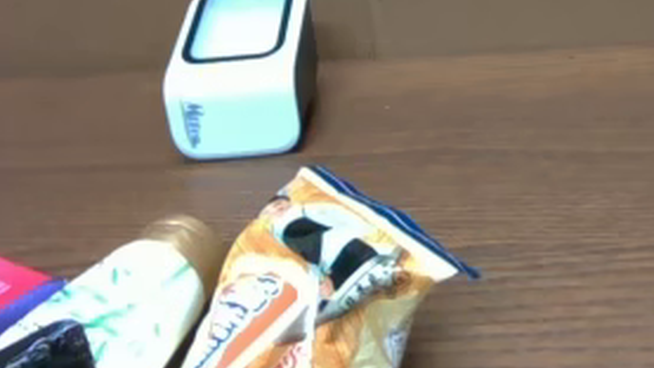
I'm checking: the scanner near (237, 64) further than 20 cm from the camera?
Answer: Yes
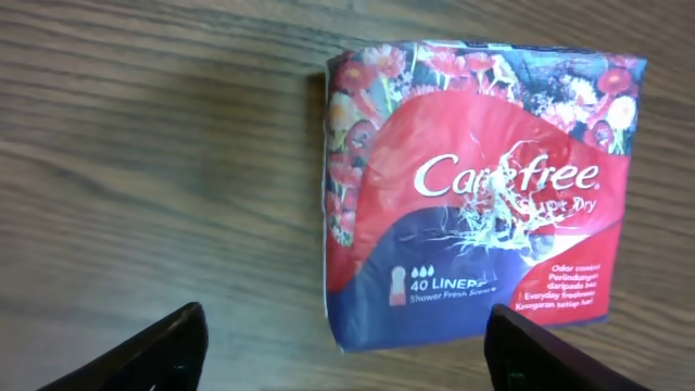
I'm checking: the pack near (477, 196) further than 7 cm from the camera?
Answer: Yes
